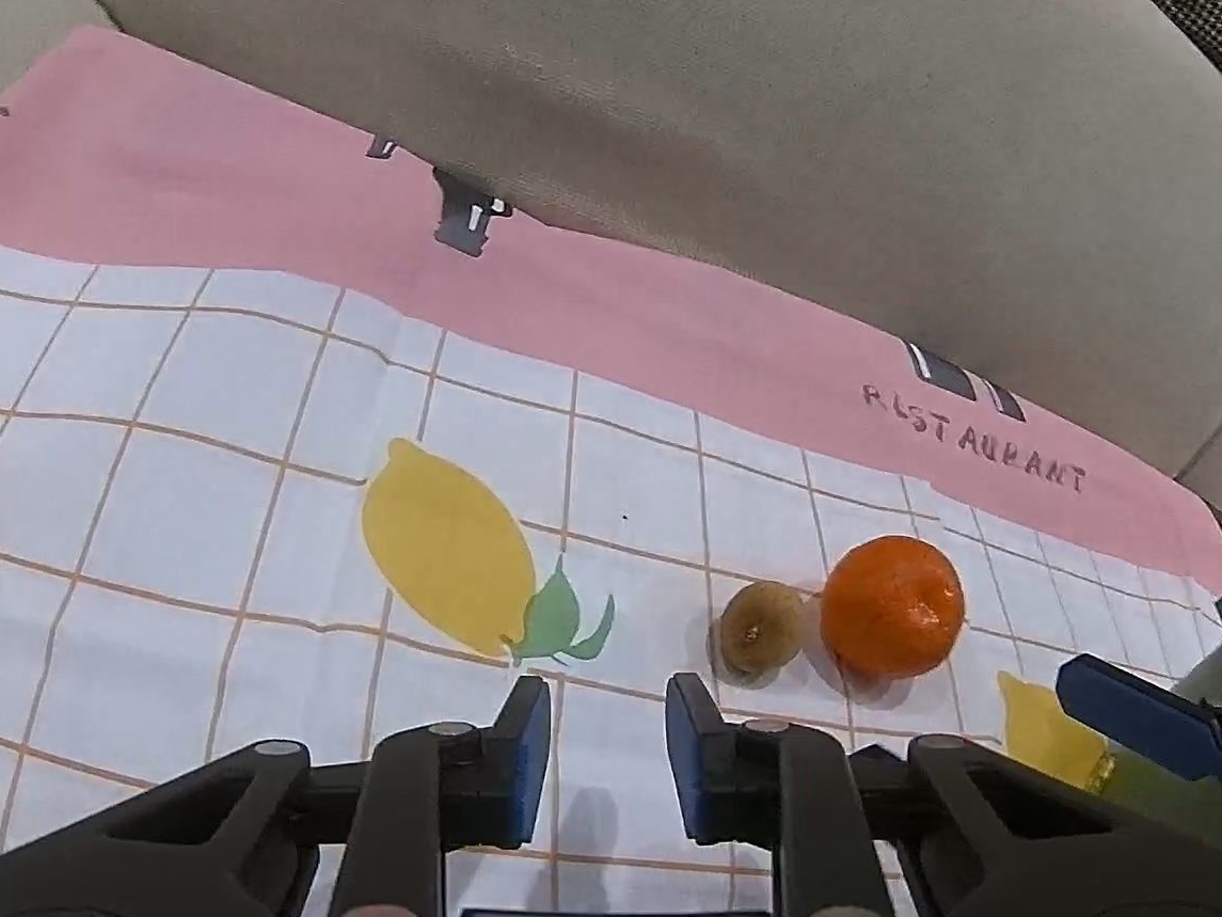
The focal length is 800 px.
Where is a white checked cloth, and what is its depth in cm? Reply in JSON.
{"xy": [131, 539], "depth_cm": 18.5}
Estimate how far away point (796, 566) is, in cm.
27.4
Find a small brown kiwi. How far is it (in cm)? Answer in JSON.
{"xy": [761, 629], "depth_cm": 22.6}
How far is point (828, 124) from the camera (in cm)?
35.4
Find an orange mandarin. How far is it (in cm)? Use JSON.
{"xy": [897, 606], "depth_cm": 23.2}
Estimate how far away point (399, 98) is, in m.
0.33
